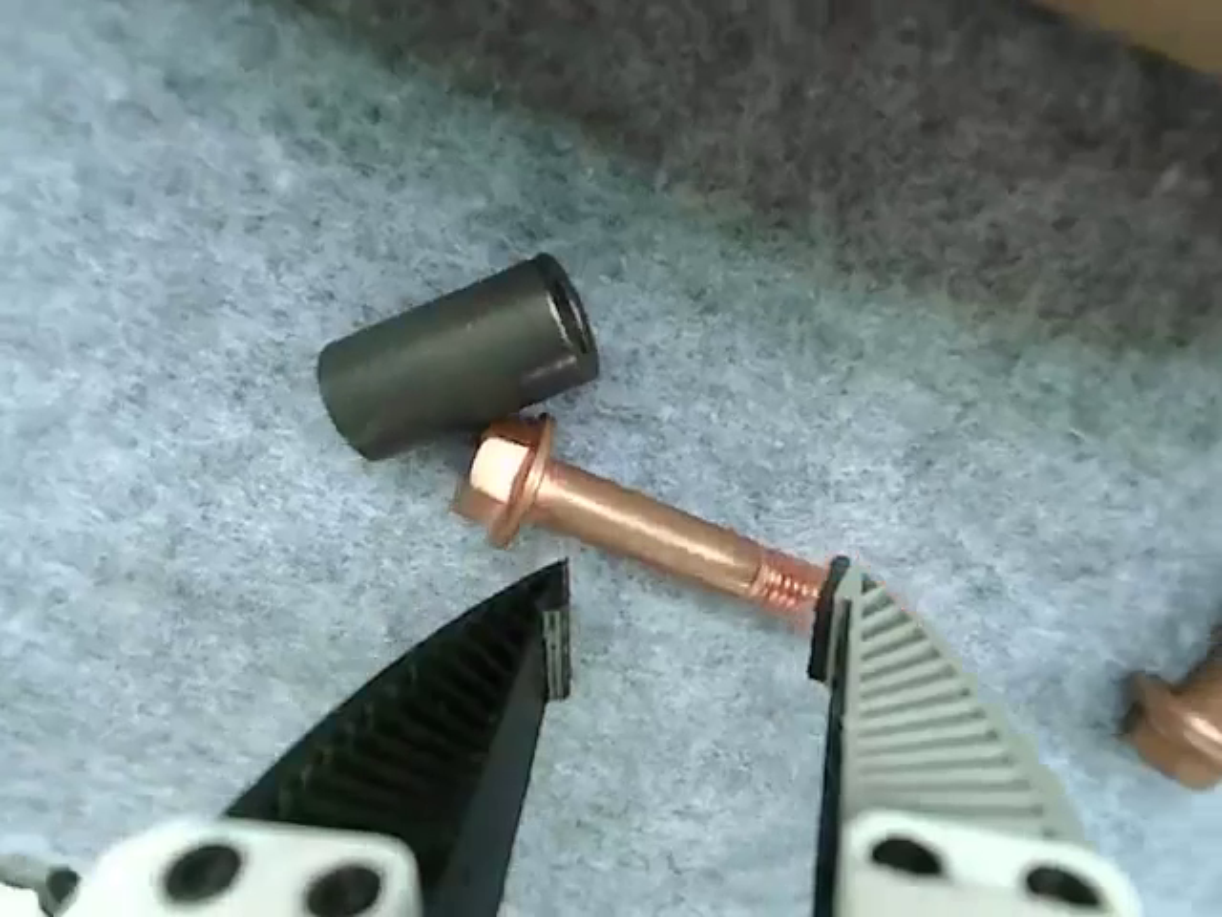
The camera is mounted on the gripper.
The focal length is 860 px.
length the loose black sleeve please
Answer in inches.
~1.5 inches
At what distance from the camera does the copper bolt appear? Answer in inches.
~5.0 inches
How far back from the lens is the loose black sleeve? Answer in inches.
~4.4 inches
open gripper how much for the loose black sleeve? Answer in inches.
~0.7 inches
